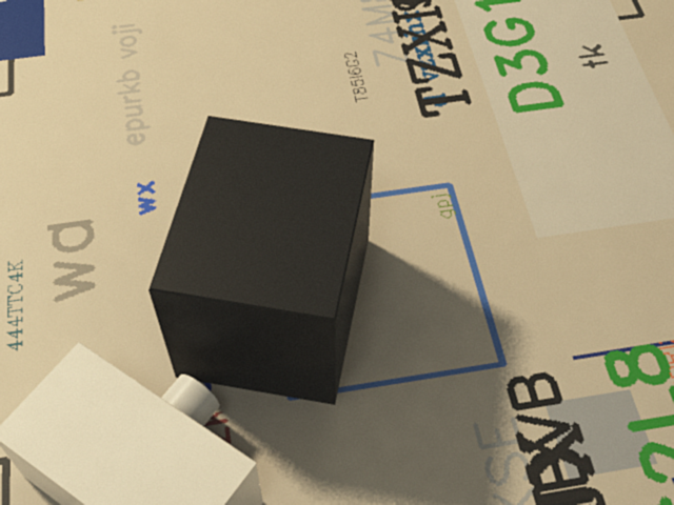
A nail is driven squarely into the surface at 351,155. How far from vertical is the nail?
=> 0°
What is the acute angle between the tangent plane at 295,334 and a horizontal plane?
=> 90°
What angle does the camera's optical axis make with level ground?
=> 57°
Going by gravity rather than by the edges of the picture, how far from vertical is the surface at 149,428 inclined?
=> 90°
